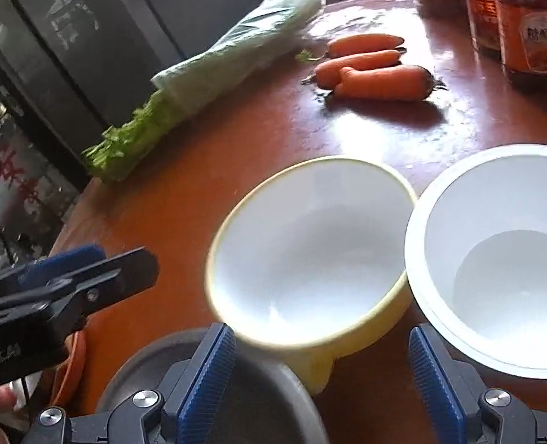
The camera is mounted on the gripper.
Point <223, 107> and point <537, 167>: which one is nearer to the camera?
point <537, 167>
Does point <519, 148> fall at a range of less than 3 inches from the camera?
no
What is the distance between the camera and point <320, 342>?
~5.1 inches
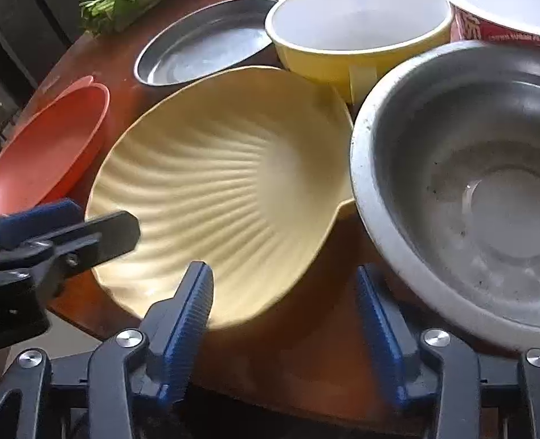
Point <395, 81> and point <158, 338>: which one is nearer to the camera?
point <158, 338>
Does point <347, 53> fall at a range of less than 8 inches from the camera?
yes
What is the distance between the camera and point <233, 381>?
~5.3 inches
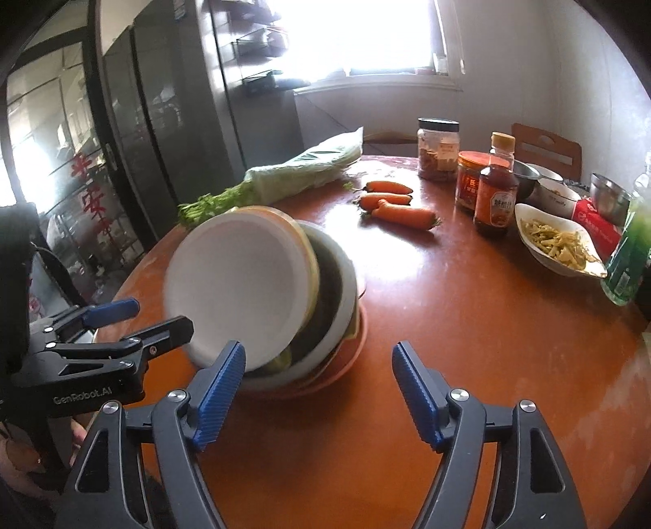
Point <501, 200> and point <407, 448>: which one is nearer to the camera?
point <407, 448>
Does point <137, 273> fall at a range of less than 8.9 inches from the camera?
no
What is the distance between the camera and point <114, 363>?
~3.3 inches
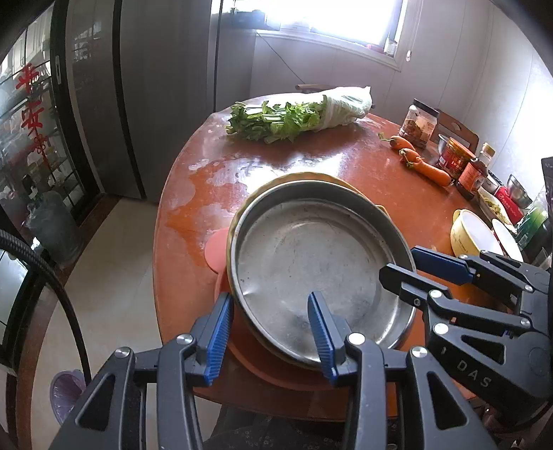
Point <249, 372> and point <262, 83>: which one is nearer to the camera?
point <249, 372>
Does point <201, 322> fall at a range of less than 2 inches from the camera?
no
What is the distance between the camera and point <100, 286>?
~31.6 inches
